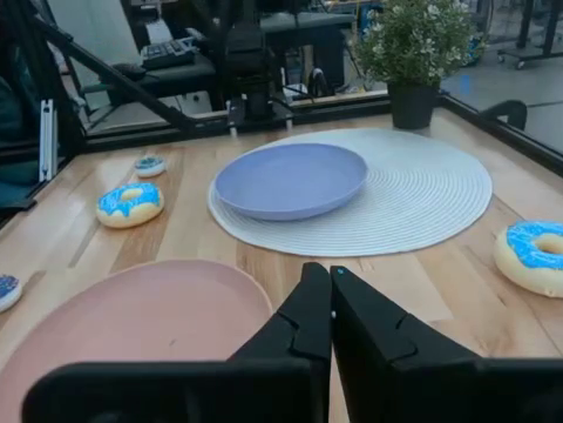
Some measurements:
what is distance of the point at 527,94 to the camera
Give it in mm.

2660mm.

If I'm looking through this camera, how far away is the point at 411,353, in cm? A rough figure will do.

6cm.

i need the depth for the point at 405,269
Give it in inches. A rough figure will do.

14in.

